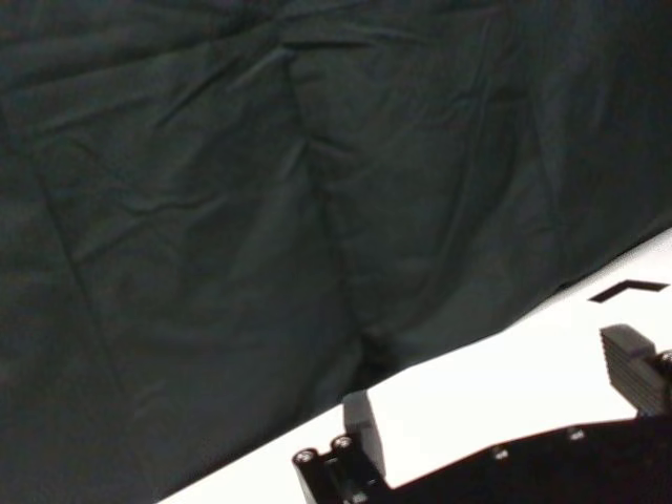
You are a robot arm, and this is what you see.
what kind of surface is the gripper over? it's over a bright white surface with a black angled mark on it.
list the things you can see dark cloth, white surface, black angled mark, gripper fingers
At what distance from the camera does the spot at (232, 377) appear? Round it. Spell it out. forty-two centimetres
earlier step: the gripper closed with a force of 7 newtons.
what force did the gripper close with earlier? it closed with a force of 7 newtons.
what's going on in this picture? a gripper's two fingers reach over a white surface with a wrinkled dark cloth filling the space beyond it.
